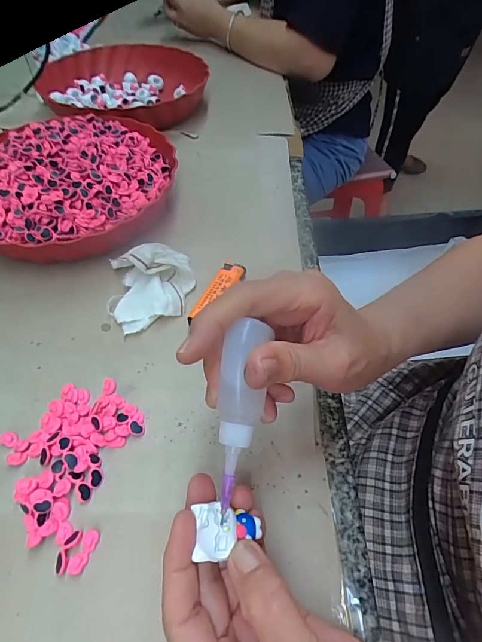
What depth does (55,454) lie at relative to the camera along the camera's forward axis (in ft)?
0.85

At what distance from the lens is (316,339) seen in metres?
0.20

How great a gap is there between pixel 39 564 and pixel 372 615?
19.6 cm

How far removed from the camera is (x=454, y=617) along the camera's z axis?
24.5 centimetres

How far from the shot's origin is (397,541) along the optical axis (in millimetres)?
289

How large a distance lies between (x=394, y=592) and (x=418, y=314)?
0.653 ft

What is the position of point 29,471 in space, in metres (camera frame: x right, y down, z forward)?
(-0.143, 0.102, 0.259)

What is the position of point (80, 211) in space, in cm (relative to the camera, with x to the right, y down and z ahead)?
(-15.4, -10.5, 36.7)

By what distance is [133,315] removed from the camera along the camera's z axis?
339 millimetres

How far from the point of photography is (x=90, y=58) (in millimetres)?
660

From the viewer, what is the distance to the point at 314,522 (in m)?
0.24

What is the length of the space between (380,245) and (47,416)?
627 millimetres

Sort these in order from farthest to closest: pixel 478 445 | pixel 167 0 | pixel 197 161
pixel 167 0, pixel 197 161, pixel 478 445

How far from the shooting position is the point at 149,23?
0.91 meters

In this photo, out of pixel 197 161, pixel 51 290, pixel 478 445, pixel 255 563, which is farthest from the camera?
pixel 197 161

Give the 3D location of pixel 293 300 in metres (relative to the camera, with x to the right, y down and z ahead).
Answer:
(0.026, -0.010, 0.191)

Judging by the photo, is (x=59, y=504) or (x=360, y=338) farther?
(x=59, y=504)

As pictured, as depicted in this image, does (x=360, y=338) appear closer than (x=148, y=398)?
Yes

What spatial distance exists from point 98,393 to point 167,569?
0.16 metres

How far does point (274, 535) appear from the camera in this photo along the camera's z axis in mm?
235

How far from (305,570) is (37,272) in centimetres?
34.4

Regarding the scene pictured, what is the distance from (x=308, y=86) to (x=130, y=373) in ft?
2.44
